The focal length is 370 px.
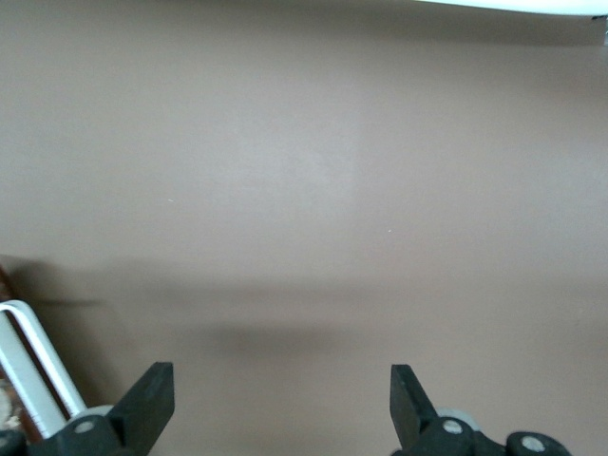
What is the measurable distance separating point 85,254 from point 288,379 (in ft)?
1.191

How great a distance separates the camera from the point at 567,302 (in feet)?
2.003

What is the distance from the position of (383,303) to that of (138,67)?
507 millimetres

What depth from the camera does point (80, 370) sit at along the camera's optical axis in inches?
22.03

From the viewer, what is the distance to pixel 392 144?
0.563 m

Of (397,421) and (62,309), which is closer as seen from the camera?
(397,421)

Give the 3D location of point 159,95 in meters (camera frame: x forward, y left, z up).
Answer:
(0.531, 0.213, 0.199)

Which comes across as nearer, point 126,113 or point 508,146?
point 126,113

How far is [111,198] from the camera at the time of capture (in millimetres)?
539

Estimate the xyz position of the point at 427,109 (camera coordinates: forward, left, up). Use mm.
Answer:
(560, -184, 188)

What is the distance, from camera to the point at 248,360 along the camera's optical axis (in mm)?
578

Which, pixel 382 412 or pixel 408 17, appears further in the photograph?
pixel 382 412

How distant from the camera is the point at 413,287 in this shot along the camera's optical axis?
1.928 feet

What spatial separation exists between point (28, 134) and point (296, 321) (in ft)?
1.564

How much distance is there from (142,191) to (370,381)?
0.463 m

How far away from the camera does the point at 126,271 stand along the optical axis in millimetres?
551

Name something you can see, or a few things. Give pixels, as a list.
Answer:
- white handle [29, 367]

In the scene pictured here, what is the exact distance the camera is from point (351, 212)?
568mm
